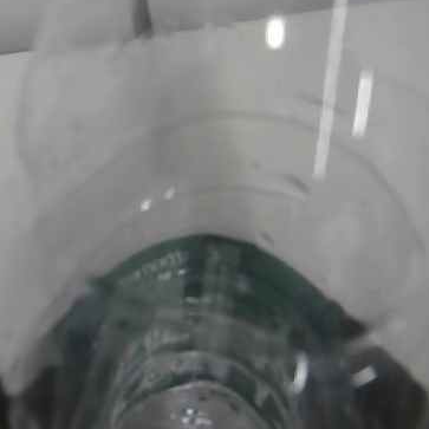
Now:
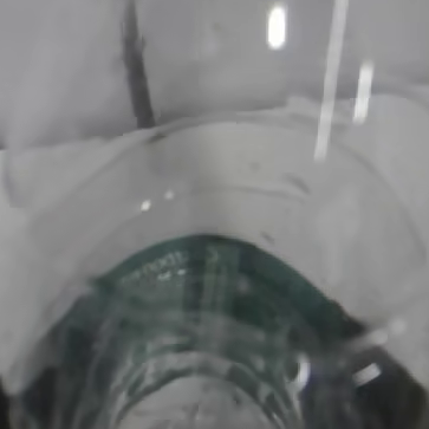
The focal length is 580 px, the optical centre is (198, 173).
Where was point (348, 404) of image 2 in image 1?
on the gripper
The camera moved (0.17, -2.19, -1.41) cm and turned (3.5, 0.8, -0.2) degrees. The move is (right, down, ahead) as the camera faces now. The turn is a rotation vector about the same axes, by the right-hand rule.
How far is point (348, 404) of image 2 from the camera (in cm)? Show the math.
Same point in image 1: it moves with the camera, so can't triangulate
Estimated depth ≈ 9.1 cm
